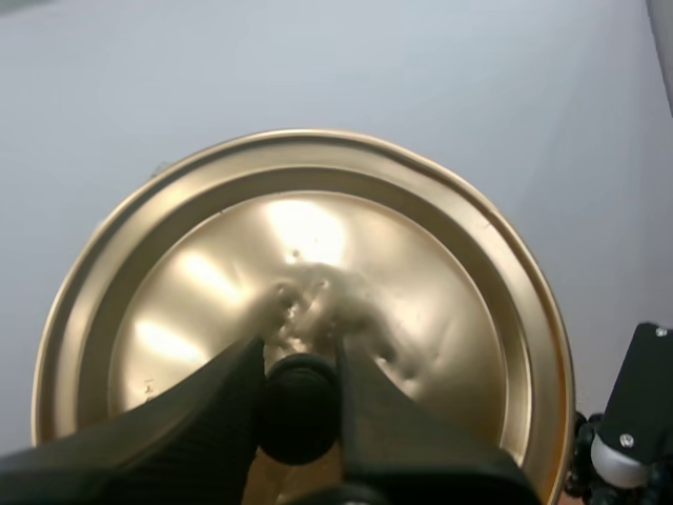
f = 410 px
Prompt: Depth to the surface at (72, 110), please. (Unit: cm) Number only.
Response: 36.1

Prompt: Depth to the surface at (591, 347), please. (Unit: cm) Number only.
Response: 59.9

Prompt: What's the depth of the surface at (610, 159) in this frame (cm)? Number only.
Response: 56.8

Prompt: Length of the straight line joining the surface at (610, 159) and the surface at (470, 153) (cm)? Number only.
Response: 23.1

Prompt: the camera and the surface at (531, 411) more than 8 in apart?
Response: No.

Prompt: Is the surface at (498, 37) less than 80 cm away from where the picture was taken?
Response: Yes.

